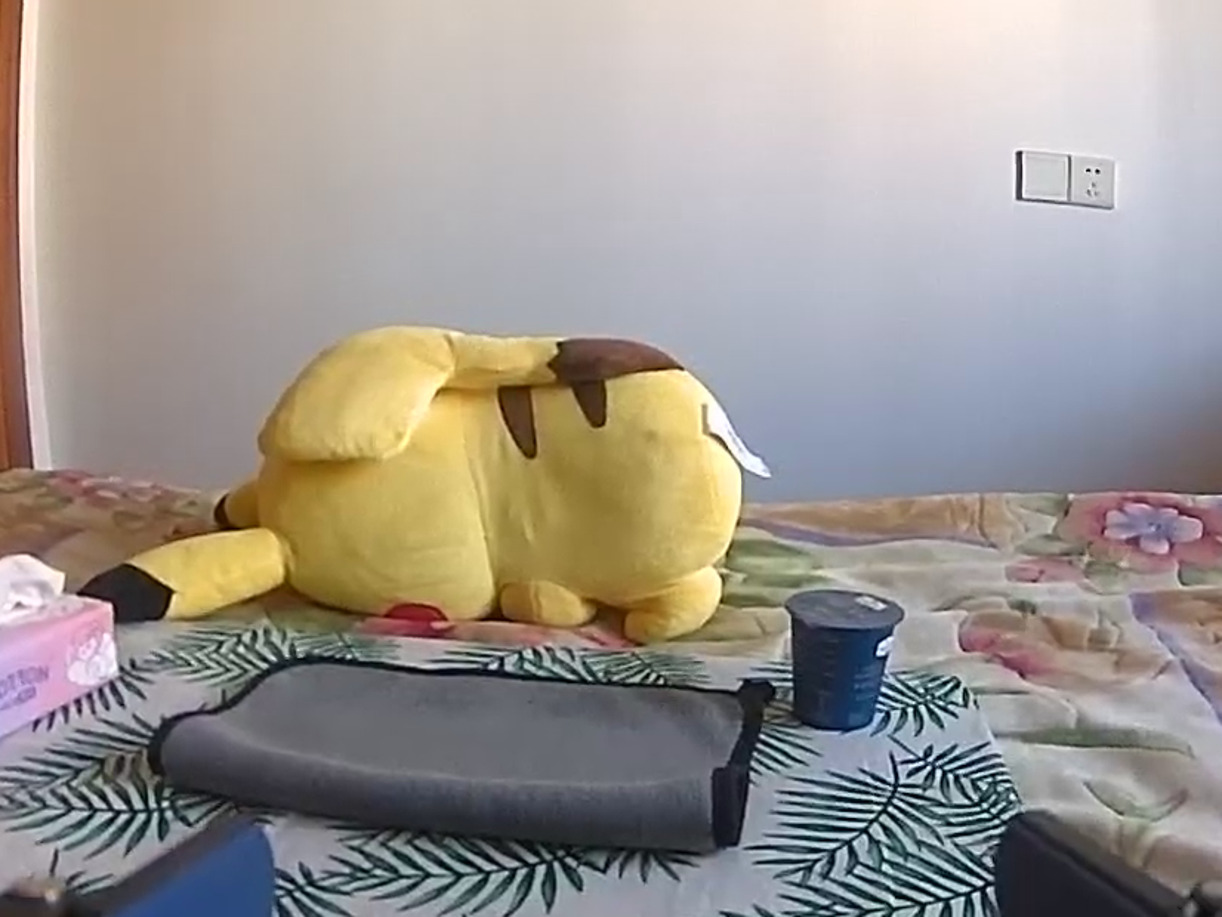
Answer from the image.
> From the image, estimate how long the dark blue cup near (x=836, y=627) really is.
It comes to about 79 millimeters.
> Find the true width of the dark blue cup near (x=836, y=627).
53 millimeters wide.
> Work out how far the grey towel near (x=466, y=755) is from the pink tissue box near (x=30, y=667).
They're about 264 millimeters apart.
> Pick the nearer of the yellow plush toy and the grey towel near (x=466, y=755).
Going with the grey towel.
